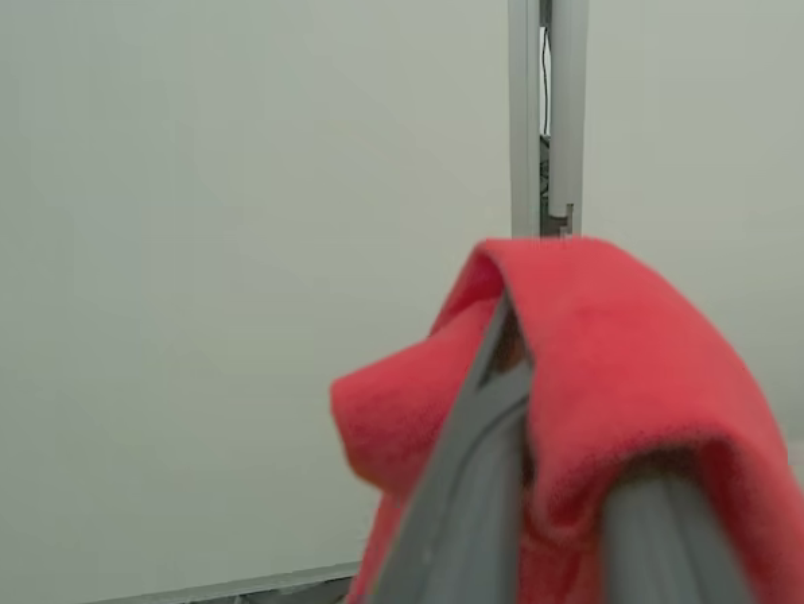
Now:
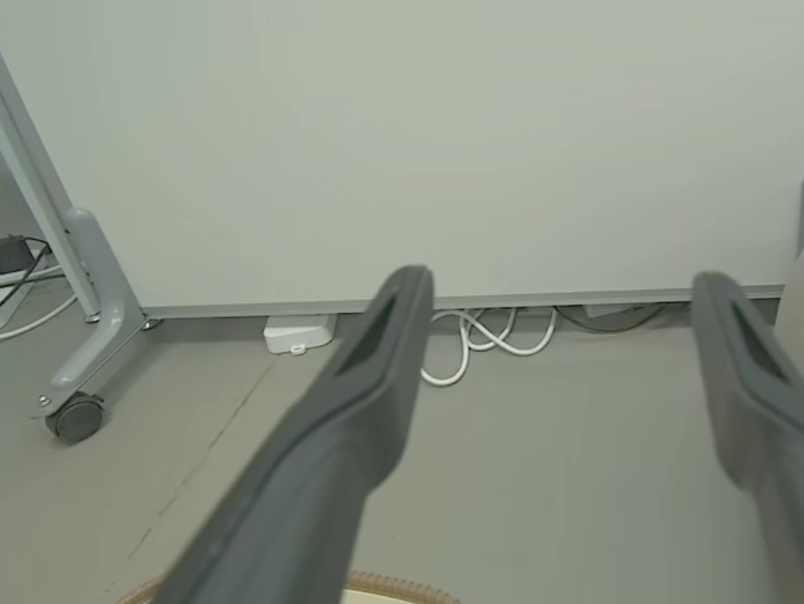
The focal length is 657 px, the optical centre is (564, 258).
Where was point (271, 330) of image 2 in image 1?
out of view
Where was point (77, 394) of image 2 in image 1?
out of view
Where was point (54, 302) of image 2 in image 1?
out of view
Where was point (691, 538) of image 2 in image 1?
out of view
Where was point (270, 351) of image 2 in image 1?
out of view
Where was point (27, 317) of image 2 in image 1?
out of view
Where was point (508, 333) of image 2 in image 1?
out of view
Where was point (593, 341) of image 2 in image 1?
out of view
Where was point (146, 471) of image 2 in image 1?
out of view
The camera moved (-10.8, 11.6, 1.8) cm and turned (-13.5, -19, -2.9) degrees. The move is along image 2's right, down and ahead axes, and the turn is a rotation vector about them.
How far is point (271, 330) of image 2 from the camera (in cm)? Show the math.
In image 1: out of view, so can't triangulate
Depth ~ 96.2 cm
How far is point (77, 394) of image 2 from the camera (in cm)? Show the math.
In image 1: out of view, so can't triangulate
Depth ~ 84.0 cm
